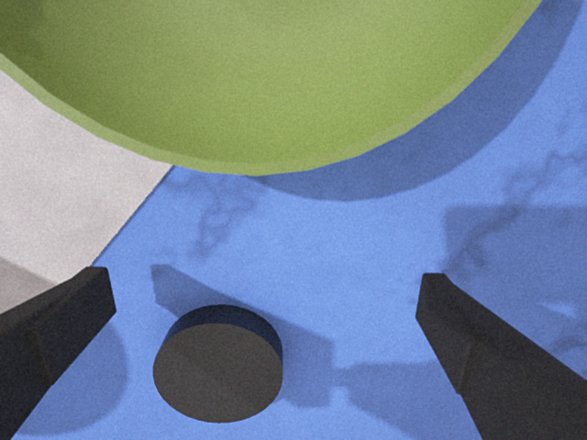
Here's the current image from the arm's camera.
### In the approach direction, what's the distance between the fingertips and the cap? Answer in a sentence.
The approach-axis offset between the TCP and the cap is 0.7 centimeters.

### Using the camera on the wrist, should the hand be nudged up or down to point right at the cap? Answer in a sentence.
In image space, the end effector points at the cap after moving down.

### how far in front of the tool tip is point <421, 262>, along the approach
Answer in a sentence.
In the pointing direction, the distance still to close between the jaws and point <421, 262> is 2.4 centimeters.

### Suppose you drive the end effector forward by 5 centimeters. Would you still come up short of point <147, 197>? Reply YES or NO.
NO

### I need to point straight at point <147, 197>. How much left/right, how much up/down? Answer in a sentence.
Getting the TCP in line with point <147, 197> takes 4.5 centimeters to the left and 2.9 centimeters up.

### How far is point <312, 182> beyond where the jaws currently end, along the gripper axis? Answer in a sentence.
The remaining forward travel before the fingers are even with point <312, 182> is 2.2 centimeters.

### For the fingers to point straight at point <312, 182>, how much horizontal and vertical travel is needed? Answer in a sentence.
The lateral and vertical move bringing the gripper in line with point <312, 182> is 1.7 centimeters to the right and 3.4 centimeters up.

